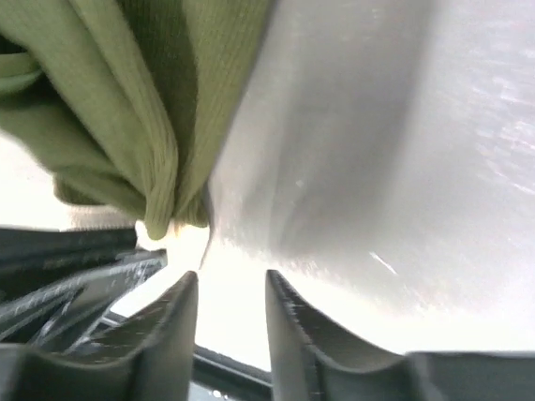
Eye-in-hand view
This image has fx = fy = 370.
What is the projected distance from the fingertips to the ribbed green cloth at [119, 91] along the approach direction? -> It's 0.034 m.
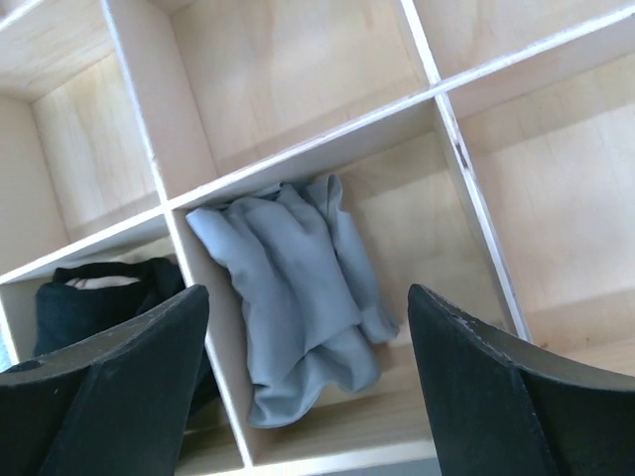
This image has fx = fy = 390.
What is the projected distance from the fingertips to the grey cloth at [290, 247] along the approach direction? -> It's 0.019 m.
